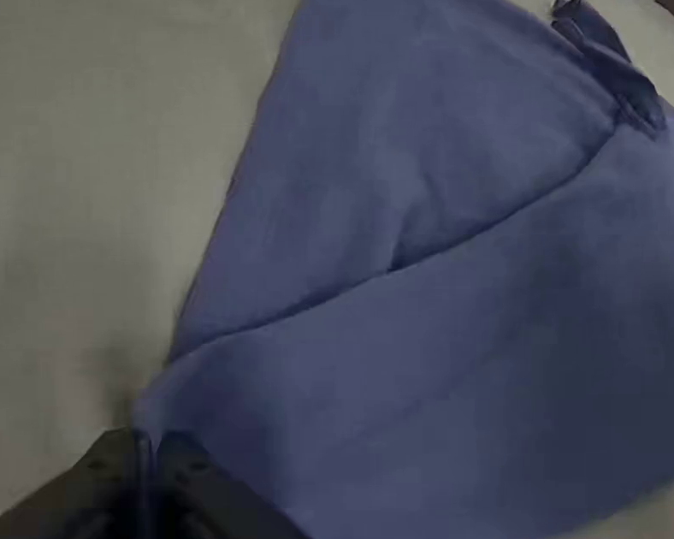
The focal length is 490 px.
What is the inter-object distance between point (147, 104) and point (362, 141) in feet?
0.294

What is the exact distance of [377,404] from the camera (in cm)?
16.3

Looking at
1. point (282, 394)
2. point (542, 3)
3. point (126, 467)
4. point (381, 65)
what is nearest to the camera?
point (126, 467)

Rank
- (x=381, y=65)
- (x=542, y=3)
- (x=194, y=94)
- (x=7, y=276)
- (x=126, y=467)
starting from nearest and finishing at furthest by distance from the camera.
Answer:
1. (x=126, y=467)
2. (x=7, y=276)
3. (x=194, y=94)
4. (x=381, y=65)
5. (x=542, y=3)

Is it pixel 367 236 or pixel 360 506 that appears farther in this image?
pixel 367 236

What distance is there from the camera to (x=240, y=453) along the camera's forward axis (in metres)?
0.138

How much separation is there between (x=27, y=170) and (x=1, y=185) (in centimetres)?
1.0

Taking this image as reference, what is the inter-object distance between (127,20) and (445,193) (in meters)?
0.163

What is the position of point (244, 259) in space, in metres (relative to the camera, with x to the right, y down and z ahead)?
(-0.030, -0.003, 0.156)

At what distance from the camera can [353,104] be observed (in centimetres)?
21.2

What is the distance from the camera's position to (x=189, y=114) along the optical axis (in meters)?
0.171

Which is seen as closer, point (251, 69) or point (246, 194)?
point (246, 194)

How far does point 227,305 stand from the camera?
5.82 inches

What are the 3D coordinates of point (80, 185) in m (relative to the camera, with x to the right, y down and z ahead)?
(-0.081, -0.027, 0.138)

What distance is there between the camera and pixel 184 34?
19.5 centimetres

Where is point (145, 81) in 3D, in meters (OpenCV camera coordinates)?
(-0.072, -0.075, 0.171)

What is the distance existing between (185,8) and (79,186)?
0.408ft

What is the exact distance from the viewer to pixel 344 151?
196 millimetres

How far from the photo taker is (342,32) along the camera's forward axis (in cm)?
23.6

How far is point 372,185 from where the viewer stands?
0.194 metres

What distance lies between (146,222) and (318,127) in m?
0.087

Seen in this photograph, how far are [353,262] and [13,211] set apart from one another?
117mm

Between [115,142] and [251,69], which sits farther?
[251,69]
